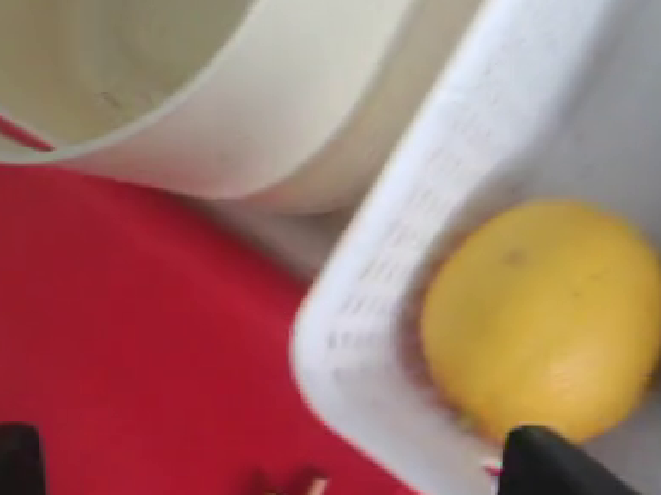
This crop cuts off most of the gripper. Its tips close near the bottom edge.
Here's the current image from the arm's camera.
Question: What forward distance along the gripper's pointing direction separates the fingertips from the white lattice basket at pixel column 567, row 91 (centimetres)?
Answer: The white lattice basket is 14.0 cm ahead.

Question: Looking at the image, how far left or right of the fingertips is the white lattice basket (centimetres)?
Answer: 8.5 cm right.

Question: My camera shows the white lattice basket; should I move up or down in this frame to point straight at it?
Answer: Up, in the camera frame.

